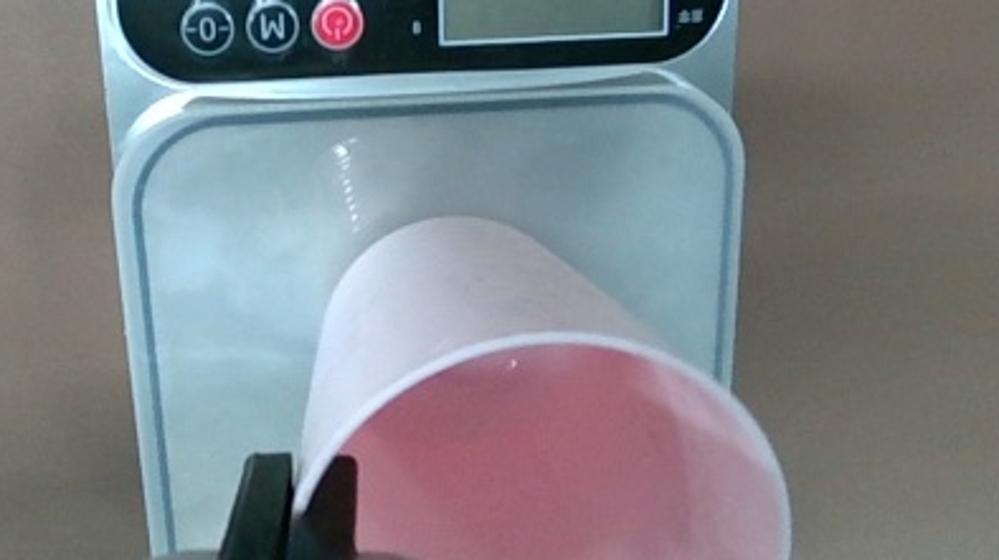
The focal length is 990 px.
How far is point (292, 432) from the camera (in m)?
0.235
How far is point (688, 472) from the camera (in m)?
0.176
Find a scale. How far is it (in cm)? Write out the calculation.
Pixel: (361, 44)
Edge pixels: (116, 206), (742, 153)
Size in pixels = √((742 − 116)² + (206 − 153)²) = 628 px
True size ≈ 14.5 cm
Distance = focal length × true size ÷ size in pixels = 990 × 14.5 ÷ 628 = 22.9 cm
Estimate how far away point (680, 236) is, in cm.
23.4
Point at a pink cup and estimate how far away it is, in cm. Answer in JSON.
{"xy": [541, 452], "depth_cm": 21.9}
